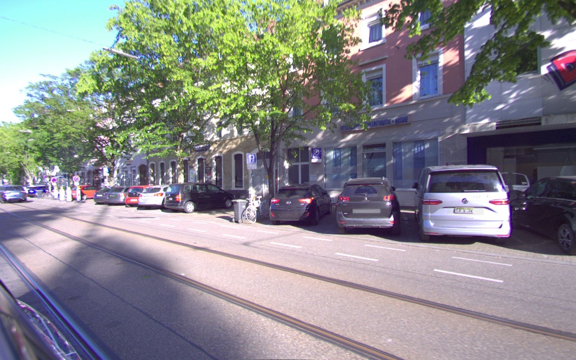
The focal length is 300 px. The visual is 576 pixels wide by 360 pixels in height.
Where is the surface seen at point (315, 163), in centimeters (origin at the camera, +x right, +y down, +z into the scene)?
(186, -91, 1762)

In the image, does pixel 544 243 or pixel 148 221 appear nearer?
pixel 544 243

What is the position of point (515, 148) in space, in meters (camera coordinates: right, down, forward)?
(10.54, -1.34, 13.62)

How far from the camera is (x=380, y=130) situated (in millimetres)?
15005

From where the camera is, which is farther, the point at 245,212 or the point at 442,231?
the point at 245,212

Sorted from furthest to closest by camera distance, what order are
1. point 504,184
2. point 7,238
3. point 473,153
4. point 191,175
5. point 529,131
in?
1. point 191,175
2. point 473,153
3. point 529,131
4. point 7,238
5. point 504,184

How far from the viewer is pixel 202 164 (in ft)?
84.0

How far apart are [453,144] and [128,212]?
17.7 m

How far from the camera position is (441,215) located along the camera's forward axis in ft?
22.9

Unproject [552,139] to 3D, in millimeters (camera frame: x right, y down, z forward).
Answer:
(9670, -1371, 10764)

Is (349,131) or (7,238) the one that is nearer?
(7,238)

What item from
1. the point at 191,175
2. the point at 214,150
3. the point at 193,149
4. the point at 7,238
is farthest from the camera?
the point at 191,175

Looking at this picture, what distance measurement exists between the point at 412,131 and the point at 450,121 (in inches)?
62.8

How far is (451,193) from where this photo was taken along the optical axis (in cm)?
690

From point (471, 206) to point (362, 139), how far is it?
911 cm

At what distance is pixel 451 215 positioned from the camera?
6889 millimetres

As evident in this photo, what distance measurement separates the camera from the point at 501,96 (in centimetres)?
1172

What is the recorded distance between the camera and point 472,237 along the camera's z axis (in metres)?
7.51

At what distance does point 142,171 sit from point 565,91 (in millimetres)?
34335

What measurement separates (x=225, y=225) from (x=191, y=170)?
16.6m

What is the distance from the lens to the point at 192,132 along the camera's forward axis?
21412mm

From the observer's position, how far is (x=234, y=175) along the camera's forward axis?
22.7 metres

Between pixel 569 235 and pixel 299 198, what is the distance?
6.89m
